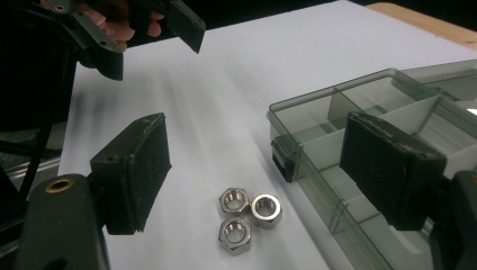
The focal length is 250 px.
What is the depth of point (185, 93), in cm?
29.6
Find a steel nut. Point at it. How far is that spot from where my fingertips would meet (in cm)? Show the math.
Where the fingertips would meet: at (257, 149), depth ≈ 11.2 cm
Steel nut: at (234, 200), depth ≈ 18.9 cm
Ahead = object depth - fingertip depth = 18.9 - 11.2 = 7.7 cm
Right of the fingertips ≈ -1.2 cm
Down from the fingertips ≈ 4.4 cm
Distance = √(ahead² + right² + down²) = √(7.7² + (-1.2)² + 4.4²) = 8.9 cm
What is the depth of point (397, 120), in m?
0.193
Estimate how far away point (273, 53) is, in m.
0.354
